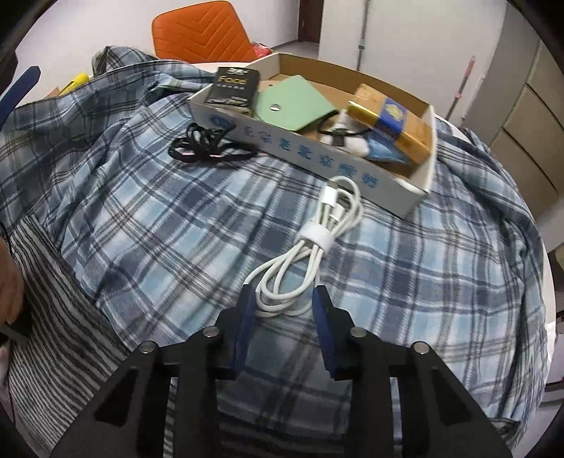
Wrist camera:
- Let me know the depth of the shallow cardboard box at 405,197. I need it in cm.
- Maybe 14.4 cm.
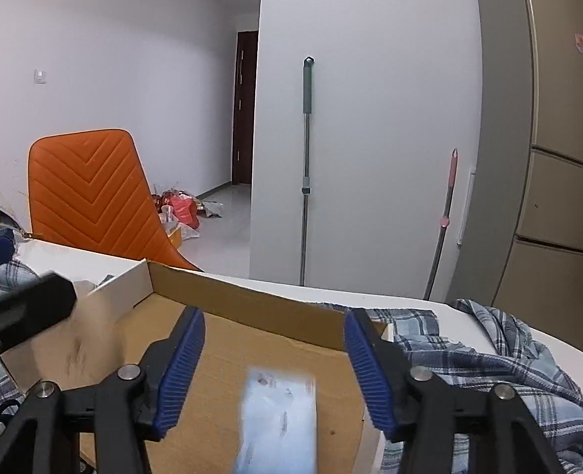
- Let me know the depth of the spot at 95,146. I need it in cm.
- Maybe 72.3 cm.
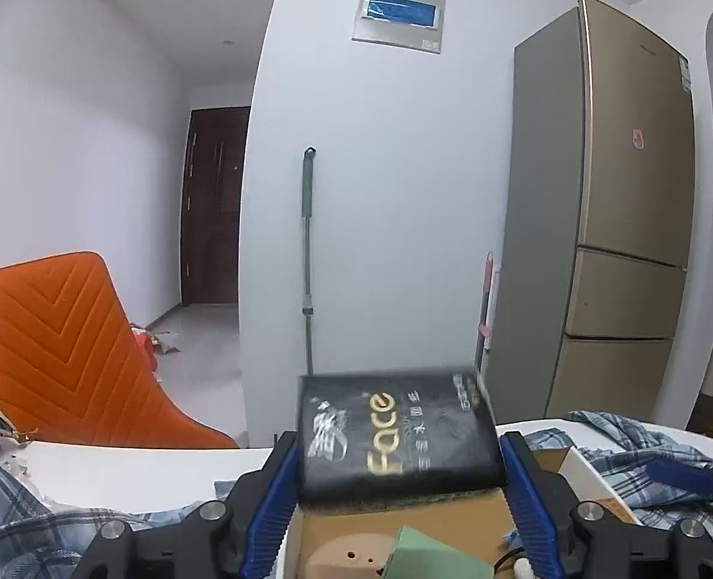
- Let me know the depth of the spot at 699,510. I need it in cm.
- Maybe 18.6 cm.
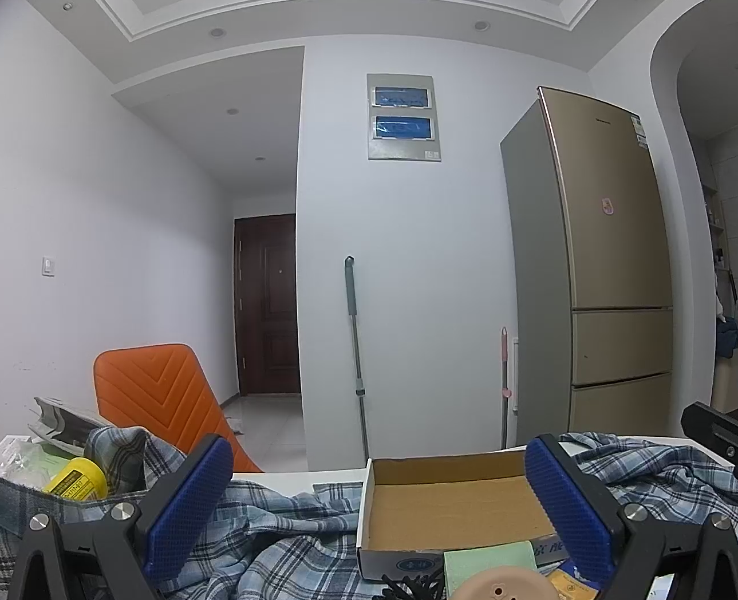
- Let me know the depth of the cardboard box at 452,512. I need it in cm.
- Maybe 33.6 cm.
